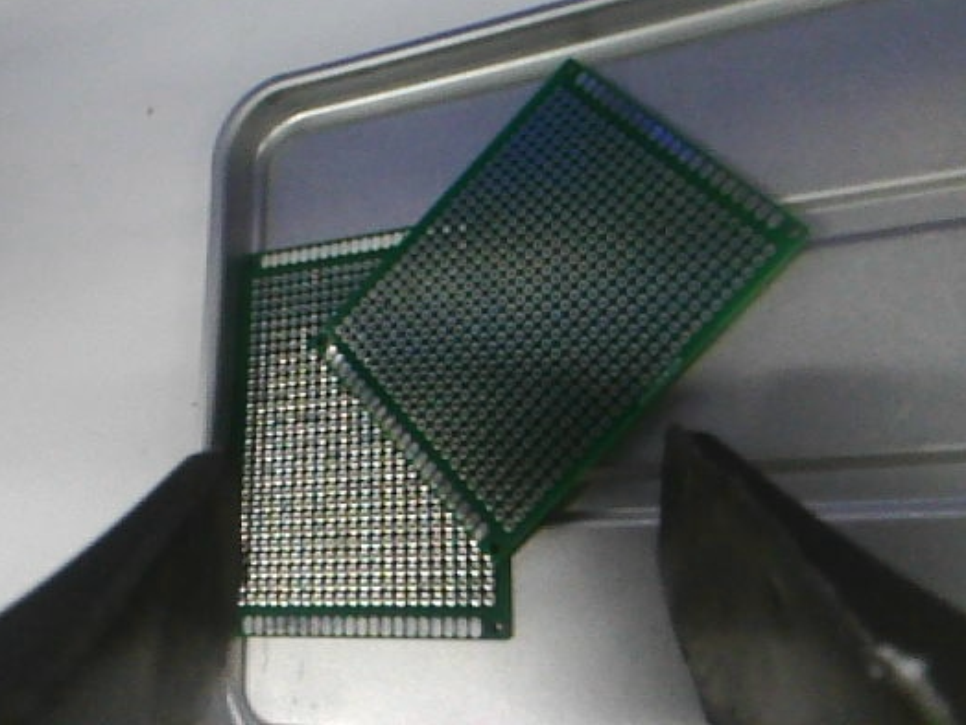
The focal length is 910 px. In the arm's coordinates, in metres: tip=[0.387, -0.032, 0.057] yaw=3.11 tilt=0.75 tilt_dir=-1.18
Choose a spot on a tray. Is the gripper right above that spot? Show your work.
Tray: at (848, 61)
Going straight down, the gripper lands at: (560, 521)
Offset right in the picture ~ 0.059 m
Offset up in the picture ~ 0.079 m
Picture right, in the arm's axes = (cos(yaw), sin(yaw)) = (cos(3.11), sin(3.11)) = (-1.000, 0.032)
Picture up, in the arm's axes = (-sin(yaw), cos(yaw)) = (-0.032, -1.000)
Move = offset right * picture right + offset up * picture up = 0.059 * (-1.000, 0.032) + 0.079 * (-0.032, -1.000) = (-0.062, -0.077) m
New position = tip + move = (0.387, -0.032) + (-0.062, -0.077) = (0.325, -0.109) m
Distance to move = sqrt((-0.062)**2 + (-0.077)**2) = 0.099 m
Lined up (within 0.02 m)? 0.099 >= 0.02, so no
